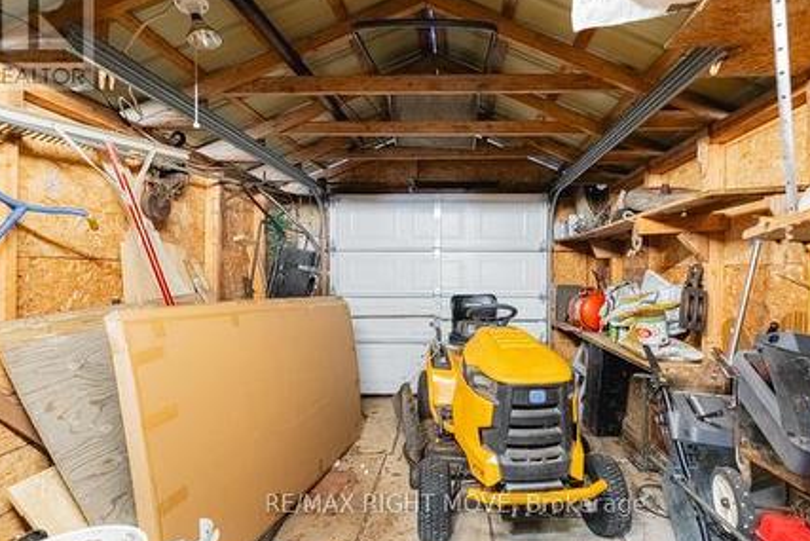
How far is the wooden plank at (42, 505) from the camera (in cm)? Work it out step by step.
Edges: (29, 476), (61, 533)
Real span ≈ 25.0 cm
Span in the image = √((61 - 29)² + (533 - 476)²) = 65 px
Focal length ≈ 440 px
Depth = focal length · real span / span in the image = 440 · 25.0 / 65 = 169.2 cm
